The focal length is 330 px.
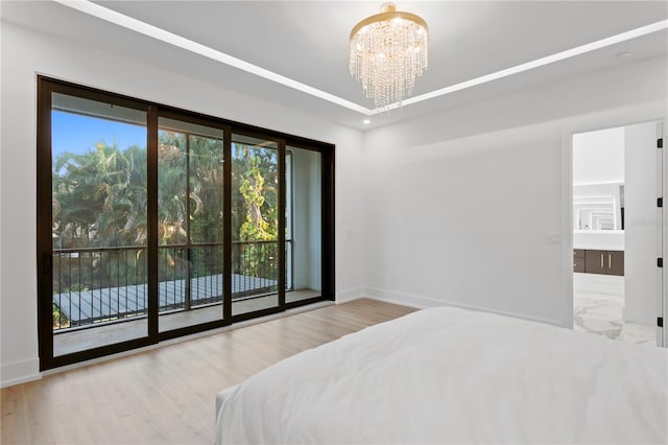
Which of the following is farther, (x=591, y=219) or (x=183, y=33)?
(x=591, y=219)

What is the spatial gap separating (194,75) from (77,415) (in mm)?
3193

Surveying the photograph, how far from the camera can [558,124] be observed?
12.2 ft

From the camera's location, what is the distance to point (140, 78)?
127 inches

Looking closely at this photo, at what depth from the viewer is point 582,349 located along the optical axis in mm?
1628

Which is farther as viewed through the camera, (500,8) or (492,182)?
(492,182)

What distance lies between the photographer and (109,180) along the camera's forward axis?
319 centimetres

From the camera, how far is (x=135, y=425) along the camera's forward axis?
207cm

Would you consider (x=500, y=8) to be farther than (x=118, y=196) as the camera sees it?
No

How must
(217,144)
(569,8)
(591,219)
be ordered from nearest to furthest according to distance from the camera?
(569,8), (217,144), (591,219)

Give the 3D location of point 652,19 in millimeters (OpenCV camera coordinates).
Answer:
(2569, -1636, 2627)

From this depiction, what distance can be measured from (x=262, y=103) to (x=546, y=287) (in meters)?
4.14

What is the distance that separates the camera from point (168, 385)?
101 inches

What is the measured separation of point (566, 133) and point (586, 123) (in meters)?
0.19

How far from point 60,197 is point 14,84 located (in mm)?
948

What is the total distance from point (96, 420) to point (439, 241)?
13.7ft

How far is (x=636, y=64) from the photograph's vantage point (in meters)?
3.24

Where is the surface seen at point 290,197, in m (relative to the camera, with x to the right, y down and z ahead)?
(-0.66, -0.37, 4.95)

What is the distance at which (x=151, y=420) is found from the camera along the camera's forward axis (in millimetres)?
2129

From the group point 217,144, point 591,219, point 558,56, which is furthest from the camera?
point 591,219

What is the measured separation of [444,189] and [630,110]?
6.87 feet

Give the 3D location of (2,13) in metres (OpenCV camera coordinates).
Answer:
(-2.52, -1.59, 2.48)

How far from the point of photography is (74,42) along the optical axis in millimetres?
2869
